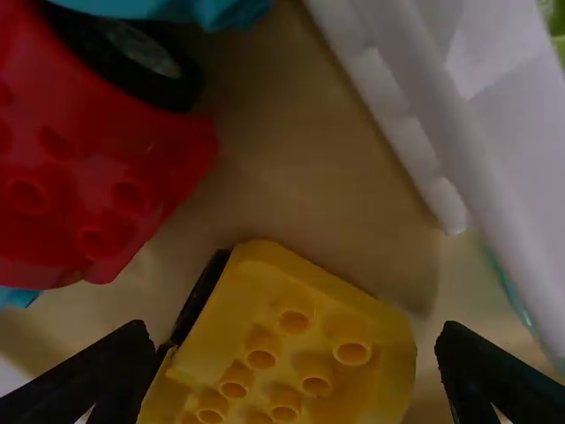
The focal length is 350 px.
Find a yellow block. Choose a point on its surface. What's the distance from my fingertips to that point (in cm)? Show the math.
Where the fingertips would meet: at (291, 340), depth ≈ 9.5 cm
Yellow block: at (287, 344), depth ≈ 9.3 cm
Forward = object depth − fingertip depth = 9.3 − 9.5 = -0.2 cm
Right of the fingertips ≈ -0.1 cm
Down from the fingertips ≈ 0.1 cm
Straight-line distance = √(forward² + right² + down²) = √((-0.2)² + (-0.1)² + 0.1²) = 0.2 cm
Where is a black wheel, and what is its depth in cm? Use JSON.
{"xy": [132, 53], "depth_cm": 6.3}
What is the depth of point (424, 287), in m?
0.10
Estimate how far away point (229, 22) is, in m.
0.06
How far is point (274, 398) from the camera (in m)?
0.10
